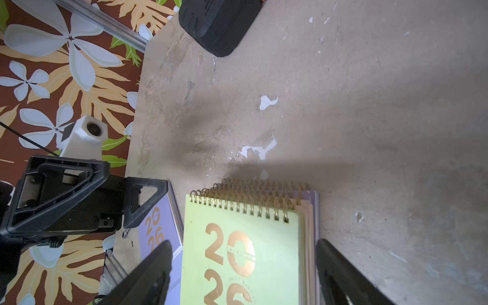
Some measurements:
How far is the black case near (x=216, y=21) displaced sideways from the gripper fingers?
left: 43 mm

In the camera's picture, would you move the gripper up or down to point at the black case?
up

To center the lime green calendar on the gripper's axis, what sideways and vertical motion is required?
right: 2 mm, then down: 59 mm

